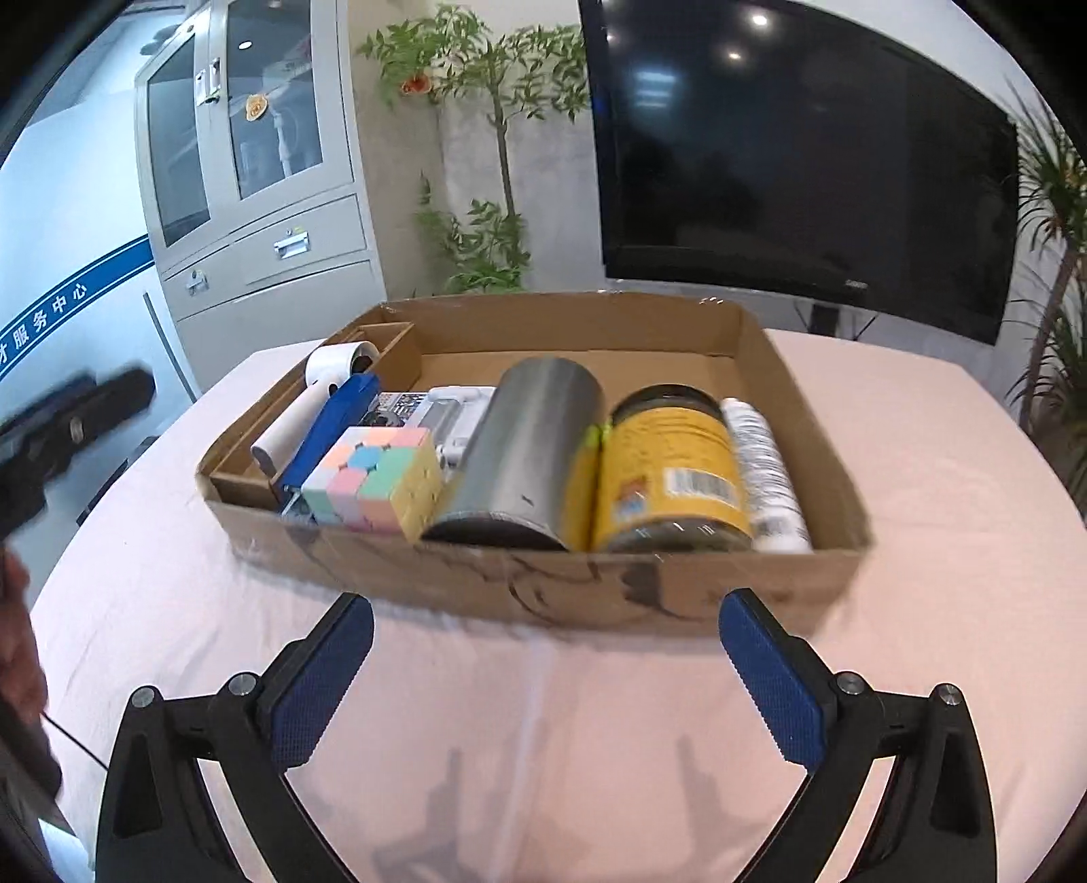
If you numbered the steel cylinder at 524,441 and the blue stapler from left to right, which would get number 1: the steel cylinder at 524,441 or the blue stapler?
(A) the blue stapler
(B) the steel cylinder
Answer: A
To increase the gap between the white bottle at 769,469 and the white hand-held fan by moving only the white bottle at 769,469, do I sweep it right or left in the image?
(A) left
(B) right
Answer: B
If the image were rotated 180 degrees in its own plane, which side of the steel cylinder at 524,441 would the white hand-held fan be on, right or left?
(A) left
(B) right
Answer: B
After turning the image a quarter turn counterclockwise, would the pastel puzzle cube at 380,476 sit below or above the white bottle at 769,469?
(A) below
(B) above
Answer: A
